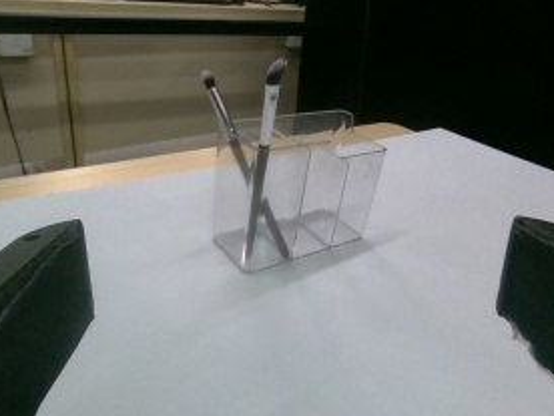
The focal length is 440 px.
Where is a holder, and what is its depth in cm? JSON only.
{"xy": [326, 161], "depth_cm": 31.6}
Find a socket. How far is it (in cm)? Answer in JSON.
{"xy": [11, 45], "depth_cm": 122.4}
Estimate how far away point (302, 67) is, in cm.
144.3
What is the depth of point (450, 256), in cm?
37.8
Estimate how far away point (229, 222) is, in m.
0.33
